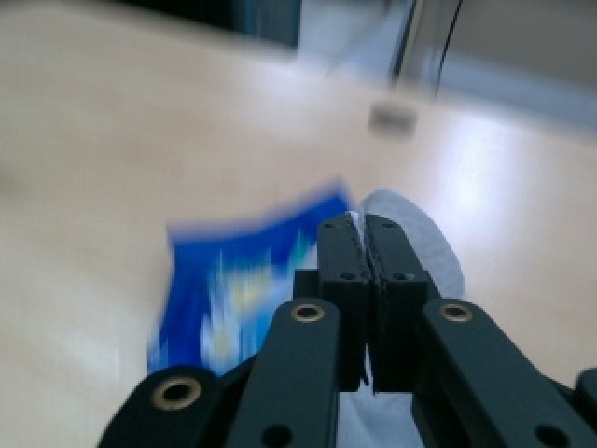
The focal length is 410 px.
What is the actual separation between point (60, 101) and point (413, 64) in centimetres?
146.8

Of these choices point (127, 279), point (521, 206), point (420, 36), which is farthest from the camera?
point (420, 36)

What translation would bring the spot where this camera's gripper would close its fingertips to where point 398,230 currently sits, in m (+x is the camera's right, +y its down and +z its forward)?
(0.008, -0.005, -0.015)

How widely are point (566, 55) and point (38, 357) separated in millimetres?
1592

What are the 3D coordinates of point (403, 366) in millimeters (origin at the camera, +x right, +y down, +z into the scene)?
(20, 27, 77)

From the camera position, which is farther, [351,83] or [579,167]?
[351,83]

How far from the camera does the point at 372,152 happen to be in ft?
1.178

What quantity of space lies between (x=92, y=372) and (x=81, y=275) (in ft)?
0.214

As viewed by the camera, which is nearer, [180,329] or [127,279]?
[180,329]

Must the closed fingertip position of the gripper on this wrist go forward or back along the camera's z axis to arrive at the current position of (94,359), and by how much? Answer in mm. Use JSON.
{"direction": "forward", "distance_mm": 97}

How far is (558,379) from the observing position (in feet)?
0.692

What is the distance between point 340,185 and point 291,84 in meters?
0.176

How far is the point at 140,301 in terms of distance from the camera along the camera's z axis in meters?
0.235

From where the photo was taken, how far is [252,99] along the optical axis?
0.413 meters

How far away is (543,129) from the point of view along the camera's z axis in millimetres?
410

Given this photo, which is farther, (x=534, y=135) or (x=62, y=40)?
(x=62, y=40)

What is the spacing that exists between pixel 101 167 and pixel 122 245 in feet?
0.295

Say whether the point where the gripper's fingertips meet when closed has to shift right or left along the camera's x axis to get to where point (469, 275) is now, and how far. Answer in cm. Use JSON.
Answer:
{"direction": "right", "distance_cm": 9.7}

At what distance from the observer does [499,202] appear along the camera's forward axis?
1.040 ft

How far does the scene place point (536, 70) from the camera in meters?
1.337

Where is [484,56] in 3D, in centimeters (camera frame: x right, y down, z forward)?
(65.8, -59.1, 139.0)

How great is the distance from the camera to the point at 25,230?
26.9 cm

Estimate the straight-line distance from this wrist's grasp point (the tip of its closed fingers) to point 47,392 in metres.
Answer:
0.173

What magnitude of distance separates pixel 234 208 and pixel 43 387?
0.494 feet

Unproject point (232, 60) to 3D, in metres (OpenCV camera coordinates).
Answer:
(-0.076, -0.191, 0.478)

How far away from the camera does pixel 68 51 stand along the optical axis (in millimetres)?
465

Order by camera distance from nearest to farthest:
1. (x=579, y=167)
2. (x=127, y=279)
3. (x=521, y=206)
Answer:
(x=127, y=279) < (x=521, y=206) < (x=579, y=167)
